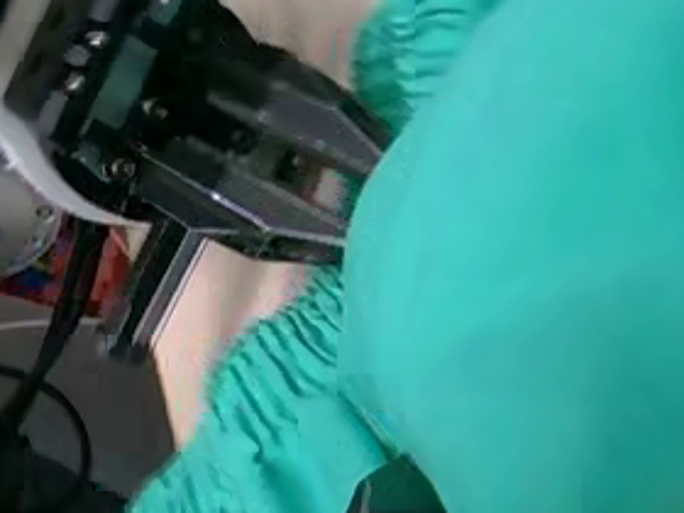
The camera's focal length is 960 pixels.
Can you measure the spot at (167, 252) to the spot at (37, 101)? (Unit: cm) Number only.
6.9
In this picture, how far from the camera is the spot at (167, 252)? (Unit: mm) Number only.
269
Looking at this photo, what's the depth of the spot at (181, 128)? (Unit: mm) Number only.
213
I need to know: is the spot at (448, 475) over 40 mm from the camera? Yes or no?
yes
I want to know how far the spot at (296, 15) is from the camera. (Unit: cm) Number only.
32.4
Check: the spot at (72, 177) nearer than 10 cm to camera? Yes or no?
no
